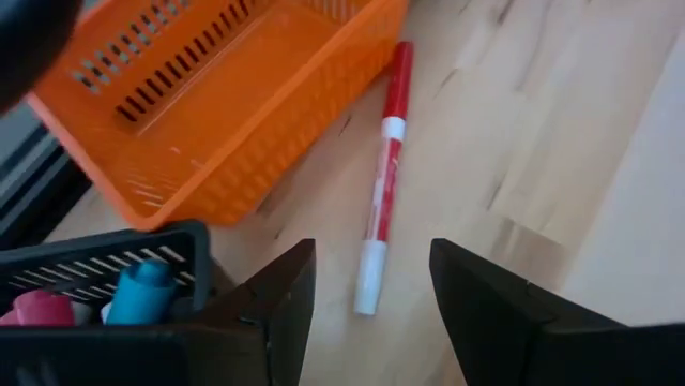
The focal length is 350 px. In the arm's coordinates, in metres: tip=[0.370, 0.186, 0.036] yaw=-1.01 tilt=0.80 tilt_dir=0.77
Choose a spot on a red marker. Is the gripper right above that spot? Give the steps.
Red marker: pixel (371, 263)
Going straight down, the gripper lands at: (389, 282)
Offset right in the picture ≈ -0.007 m
Offset up in the picture ≈ 0.006 m
Picture right, in the arm's axes = (cos(yaw), sin(yaw)) = (cos(-1.01), sin(-1.01)) = (0.532, -0.847)
Picture up, in the arm's axes = (-sin(yaw), cos(yaw)) = (0.847, 0.532)
Move = offset right * picture right + offset up * picture up = -0.007 * (0.532, -0.847) + 0.006 * (0.847, 0.532) = (0.001, 0.009) m
Goal = tip + move = (0.370, 0.186) + (0.001, 0.009) = (0.371, 0.195) m
Distance to move = sqrt(0.001^2 + 0.009^2) = 0.009 m
Lined up (within 0.02 m)? 0.009 < 0.02, so yes
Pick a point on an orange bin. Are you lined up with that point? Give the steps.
Orange bin: pixel (194, 89)
Going straight down, the gripper lands at: (389, 282)
Offset right in the picture ≈ -0.106 m
Offset up in the picture ≈ 0.111 m
Picture right, in the arm's axes = (cos(yaw), sin(yaw)) = (cos(-1.01), sin(-1.01)) = (0.532, -0.847)
Picture up, in the arm's axes = (-sin(yaw), cos(yaw)) = (0.847, 0.532)
Move = offset right * picture right + offset up * picture up = -0.106 * (0.532, -0.847) + 0.111 * (0.847, 0.532) = (0.038, 0.149) m
Goal = tip + move = (0.370, 0.186) + (0.038, 0.149) = (0.408, 0.335) m
Distance to move = sqrt(0.038^2 + 0.149^2) = 0.154 m
Lined up (within 0.02 m)? 0.154 >= 0.02, so no
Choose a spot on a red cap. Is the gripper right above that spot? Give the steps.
Red cap: pixel (402, 60)
Going straight down, the gripper lands at: (389, 282)
Offset right in the picture ≈ 0.013 m
Offset up in the picture ≈ 0.107 m
Picture right, in the arm's axes = (cos(yaw), sin(yaw)) = (cos(-1.01), sin(-1.01)) = (0.532, -0.847)
Picture up, in the arm's axes = (-sin(yaw), cos(yaw)) = (0.847, 0.532)
Move = offset right * picture right + offset up * picture up = 0.013 * (0.532, -0.847) + 0.107 * (0.847, 0.532) = (0.098, 0.046) m
Goal = tip + move = (0.370, 0.186) + (0.098, 0.046) = (0.468, 0.232) m
Distance to move = sqrt(0.098^2 + 0.046^2) = 0.108 m
Lined up (within 0.02 m)? 0.108 >= 0.02, so no
